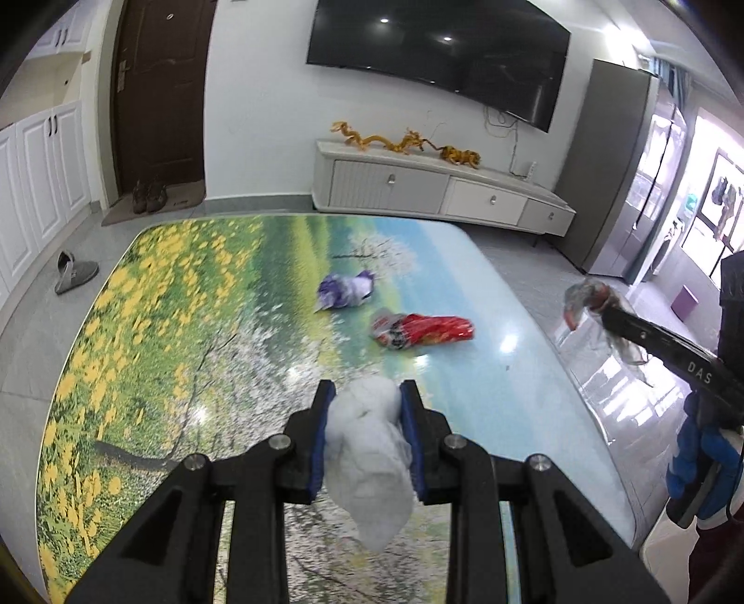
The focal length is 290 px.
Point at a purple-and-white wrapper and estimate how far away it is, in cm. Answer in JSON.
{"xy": [346, 290], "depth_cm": 28.6}
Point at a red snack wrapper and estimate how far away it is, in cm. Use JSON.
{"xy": [423, 331], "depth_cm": 27.7}
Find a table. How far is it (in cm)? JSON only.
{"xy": [162, 325], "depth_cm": 24.4}
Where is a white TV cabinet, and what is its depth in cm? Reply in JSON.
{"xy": [442, 185], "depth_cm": 131.3}
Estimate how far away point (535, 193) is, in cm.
147.4
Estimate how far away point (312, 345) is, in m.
0.264
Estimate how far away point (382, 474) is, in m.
0.088
